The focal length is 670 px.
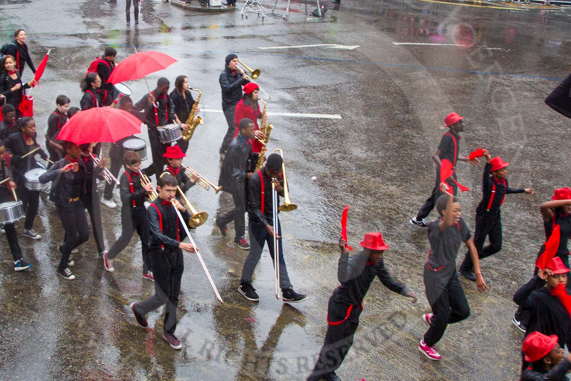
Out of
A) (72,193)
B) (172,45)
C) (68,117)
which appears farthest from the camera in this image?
(172,45)

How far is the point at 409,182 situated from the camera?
11026 millimetres

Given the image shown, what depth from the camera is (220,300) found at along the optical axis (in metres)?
7.36

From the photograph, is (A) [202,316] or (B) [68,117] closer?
(A) [202,316]

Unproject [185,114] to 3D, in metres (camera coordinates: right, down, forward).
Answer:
(-1.53, -1.16, 10.26)

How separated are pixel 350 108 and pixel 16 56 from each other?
6.70 metres

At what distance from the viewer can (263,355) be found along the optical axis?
21.8ft

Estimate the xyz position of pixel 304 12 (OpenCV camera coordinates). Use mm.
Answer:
(697, -6515, 24498)

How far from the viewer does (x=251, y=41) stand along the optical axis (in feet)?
64.0

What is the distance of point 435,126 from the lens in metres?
13.7

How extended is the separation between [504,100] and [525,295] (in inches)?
395

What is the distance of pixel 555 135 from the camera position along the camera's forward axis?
13665 millimetres

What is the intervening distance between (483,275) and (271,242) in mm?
2904

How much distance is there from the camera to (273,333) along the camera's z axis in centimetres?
700

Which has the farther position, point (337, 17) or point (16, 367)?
point (337, 17)

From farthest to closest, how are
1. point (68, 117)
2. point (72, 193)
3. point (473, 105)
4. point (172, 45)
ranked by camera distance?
point (172, 45) > point (473, 105) > point (68, 117) > point (72, 193)

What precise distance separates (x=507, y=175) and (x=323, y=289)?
524 centimetres

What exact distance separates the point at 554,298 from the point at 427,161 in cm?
632

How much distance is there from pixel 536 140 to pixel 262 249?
7938 millimetres

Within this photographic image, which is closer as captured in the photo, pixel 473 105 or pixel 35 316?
pixel 35 316

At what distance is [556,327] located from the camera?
5.79 metres

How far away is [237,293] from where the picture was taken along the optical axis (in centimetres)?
770

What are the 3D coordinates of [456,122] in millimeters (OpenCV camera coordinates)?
(2219, -880, 8719)
